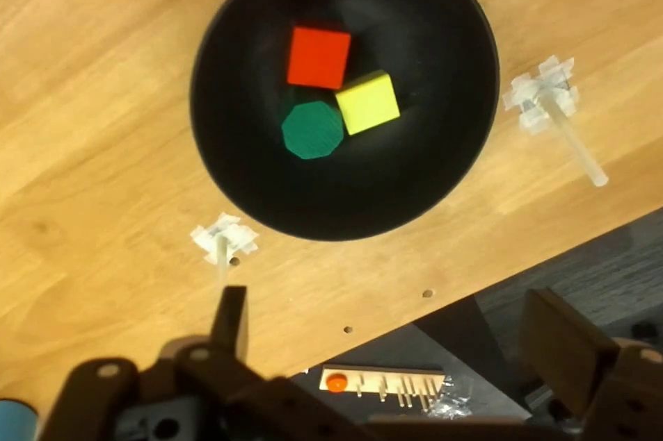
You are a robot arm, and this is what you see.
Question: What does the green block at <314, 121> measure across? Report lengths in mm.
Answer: 37 millimetres

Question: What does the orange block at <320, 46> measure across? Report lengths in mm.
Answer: 33 millimetres

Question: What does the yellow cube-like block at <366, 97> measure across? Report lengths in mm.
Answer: 34 millimetres

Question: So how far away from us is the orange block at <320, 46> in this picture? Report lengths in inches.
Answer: 11.6 inches

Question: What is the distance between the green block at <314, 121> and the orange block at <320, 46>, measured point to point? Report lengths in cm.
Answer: 4.3 centimetres

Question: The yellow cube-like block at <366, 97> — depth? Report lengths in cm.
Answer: 31.5 centimetres

